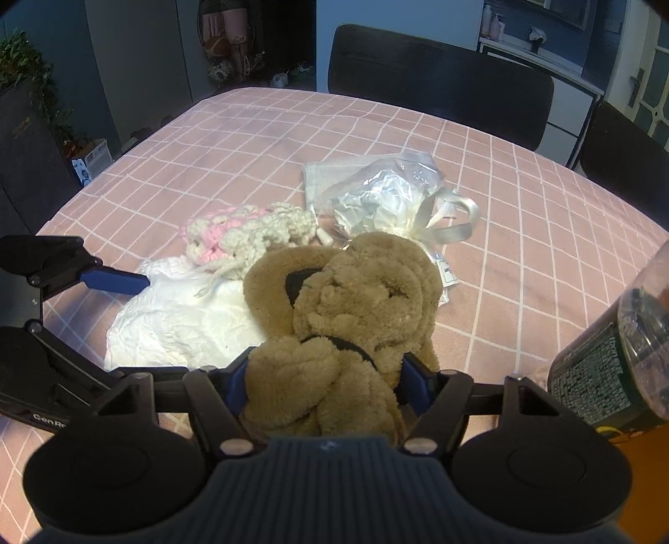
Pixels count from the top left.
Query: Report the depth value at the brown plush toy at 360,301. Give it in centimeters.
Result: ~12.2 centimeters
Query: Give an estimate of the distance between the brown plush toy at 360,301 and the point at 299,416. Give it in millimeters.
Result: ~49 millimeters
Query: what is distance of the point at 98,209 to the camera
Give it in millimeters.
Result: ~313 millimeters
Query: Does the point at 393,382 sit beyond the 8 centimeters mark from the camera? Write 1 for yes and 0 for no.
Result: 1
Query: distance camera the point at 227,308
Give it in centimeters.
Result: ~19.3 centimeters
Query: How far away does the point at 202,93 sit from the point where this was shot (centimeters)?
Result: ~228.1 centimeters
